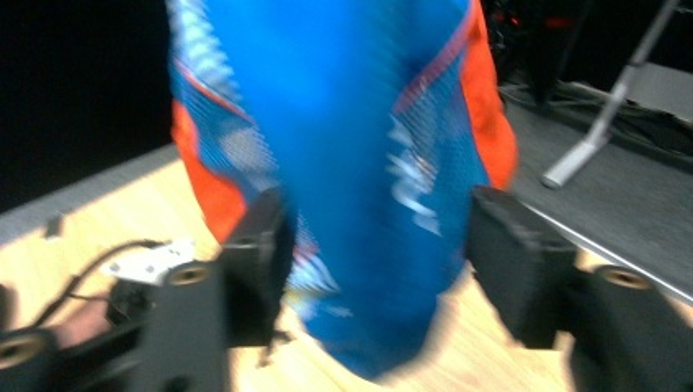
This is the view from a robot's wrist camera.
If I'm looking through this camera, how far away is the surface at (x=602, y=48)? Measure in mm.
1815 millimeters

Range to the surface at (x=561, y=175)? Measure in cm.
142.8 centimeters

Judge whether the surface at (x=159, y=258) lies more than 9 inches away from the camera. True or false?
true

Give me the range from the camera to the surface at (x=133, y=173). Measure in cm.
147.4 centimeters

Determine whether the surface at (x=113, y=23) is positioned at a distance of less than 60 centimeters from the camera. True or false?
false

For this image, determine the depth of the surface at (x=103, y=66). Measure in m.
1.218 meters

